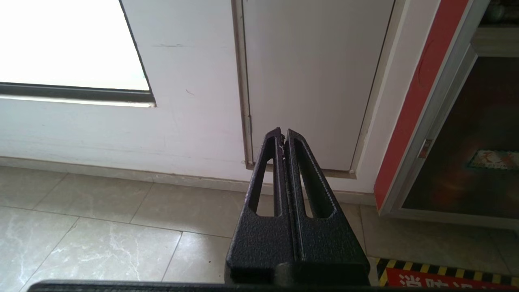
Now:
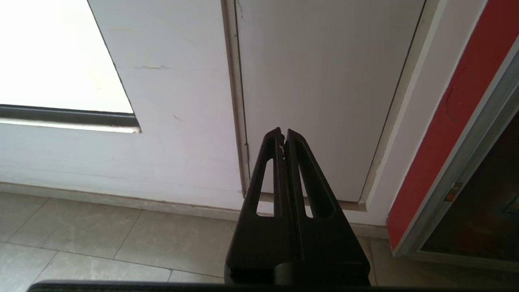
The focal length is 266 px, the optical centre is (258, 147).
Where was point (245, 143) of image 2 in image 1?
[249, 115]
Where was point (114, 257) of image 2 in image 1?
[130, 222]
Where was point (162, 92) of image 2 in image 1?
[176, 68]
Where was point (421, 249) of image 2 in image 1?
[402, 206]
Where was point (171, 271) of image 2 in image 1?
[181, 232]
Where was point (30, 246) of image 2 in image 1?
[54, 213]
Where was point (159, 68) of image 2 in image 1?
[174, 46]
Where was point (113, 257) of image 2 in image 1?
[129, 222]
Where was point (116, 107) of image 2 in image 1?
[133, 85]
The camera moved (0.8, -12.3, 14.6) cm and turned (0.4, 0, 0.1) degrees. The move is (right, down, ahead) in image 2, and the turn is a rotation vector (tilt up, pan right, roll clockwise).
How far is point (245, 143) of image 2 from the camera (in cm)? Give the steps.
Match in image 1: (249, 115)
Lens distortion: small
Without the rotation = (249, 115) rotated by (-0.4, 0, -0.1) degrees = (249, 117)
Parallax in y = 117 - 143 = -26 px
Pixels from centre = 117 - 147 = -30 px
Depth = (focal length · move down - pixels from centre · move ahead) / parallax = (266 · (-12.3) - (-30) · 14.6) / (-26) = (-3271.8 - (-438)) / (-26) = -2833.8 / (-26) = 109.0 cm
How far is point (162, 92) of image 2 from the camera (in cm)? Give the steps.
Match in image 1: (176, 68)
Lens distortion: small
Without the rotation = (176, 68) rotated by (-0.4, 0, -0.1) degrees = (176, 70)
Parallax in y = 70 - 92 = -22 px
Pixels from centre = 70 - 147 = -77 px
Depth = (focal length · move down - pixels from centre · move ahead) / parallax = (266 · (-12.3) - (-77) · 14.6) / (-22) = (-3271.8 - (-1124.2)) / (-22) = -2147.6 / (-22) = 97.6 cm
